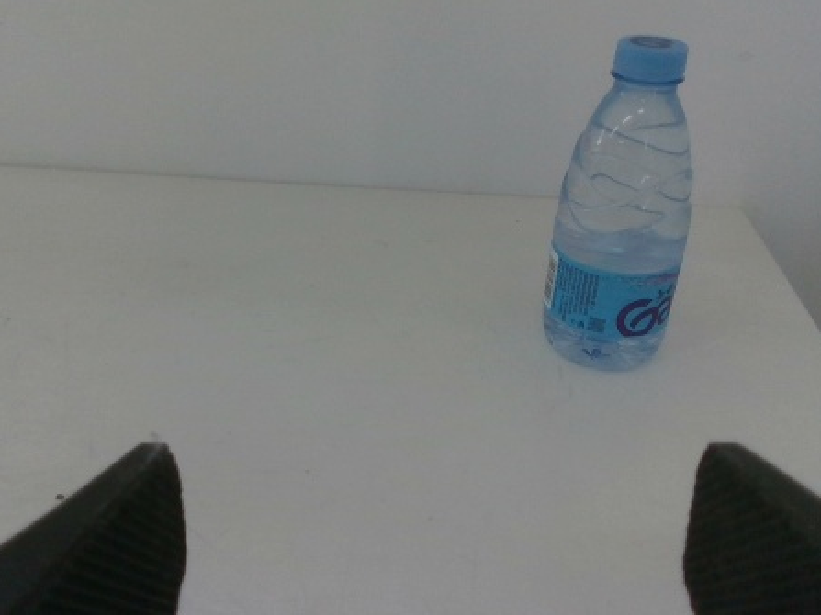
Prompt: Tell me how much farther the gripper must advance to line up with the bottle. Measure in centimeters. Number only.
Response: 27.5

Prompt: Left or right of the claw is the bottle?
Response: right

